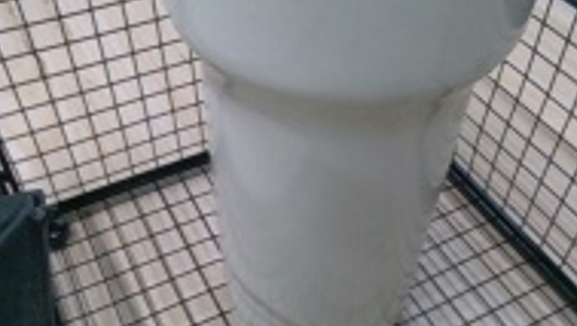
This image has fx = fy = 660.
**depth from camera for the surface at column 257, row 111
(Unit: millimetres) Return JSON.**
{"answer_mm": 167}

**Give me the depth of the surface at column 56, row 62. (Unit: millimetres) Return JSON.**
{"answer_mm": 400}

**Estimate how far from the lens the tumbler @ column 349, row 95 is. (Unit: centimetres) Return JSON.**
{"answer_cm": 15.0}

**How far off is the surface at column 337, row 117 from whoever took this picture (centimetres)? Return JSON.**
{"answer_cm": 15.9}

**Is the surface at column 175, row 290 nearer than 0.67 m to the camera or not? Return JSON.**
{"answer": true}

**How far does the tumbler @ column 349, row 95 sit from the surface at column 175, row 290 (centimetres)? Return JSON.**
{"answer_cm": 16.8}

